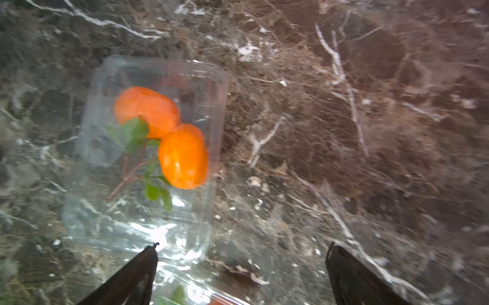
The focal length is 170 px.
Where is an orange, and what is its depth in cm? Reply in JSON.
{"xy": [182, 151], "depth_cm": 15.9}
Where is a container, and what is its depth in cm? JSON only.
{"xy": [130, 223], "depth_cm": 21.4}
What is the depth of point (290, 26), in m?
0.227
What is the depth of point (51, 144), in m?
0.237
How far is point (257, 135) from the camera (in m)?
0.213
